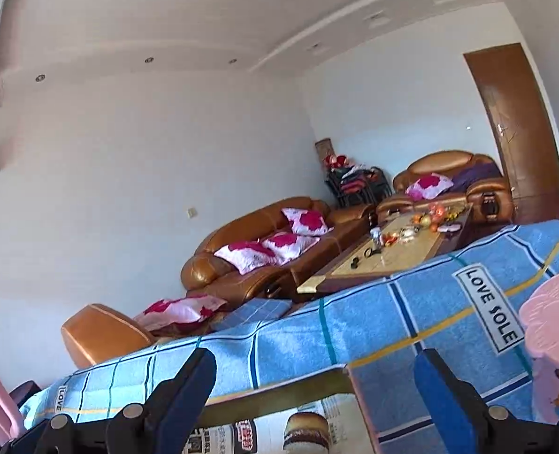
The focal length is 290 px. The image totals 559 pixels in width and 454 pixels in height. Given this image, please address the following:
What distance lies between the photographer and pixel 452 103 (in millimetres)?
3103

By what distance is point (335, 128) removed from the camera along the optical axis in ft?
14.006

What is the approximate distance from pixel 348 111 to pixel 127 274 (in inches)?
143.54

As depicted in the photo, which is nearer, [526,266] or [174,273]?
[526,266]

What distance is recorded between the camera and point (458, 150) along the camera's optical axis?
3.213 meters

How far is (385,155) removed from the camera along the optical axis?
12.769ft

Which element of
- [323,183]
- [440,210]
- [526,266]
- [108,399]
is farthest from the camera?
[323,183]

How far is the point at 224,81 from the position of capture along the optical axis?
11.123 ft

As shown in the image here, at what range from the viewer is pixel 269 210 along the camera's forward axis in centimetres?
314.2

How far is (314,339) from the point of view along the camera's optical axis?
0.258m

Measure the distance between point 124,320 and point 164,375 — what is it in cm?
95.3

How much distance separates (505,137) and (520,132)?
0.241 metres

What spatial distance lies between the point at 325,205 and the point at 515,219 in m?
2.325

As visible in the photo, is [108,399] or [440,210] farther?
[440,210]

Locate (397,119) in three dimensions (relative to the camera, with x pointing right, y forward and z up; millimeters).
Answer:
(1595, 3648, 1570)

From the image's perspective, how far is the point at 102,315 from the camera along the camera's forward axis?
1.081m

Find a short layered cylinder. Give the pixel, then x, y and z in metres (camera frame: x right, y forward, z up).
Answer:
(306, 435), at (0.015, 0.155, -0.138)

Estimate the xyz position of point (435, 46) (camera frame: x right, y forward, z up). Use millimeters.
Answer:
(1981, 2970, 2604)
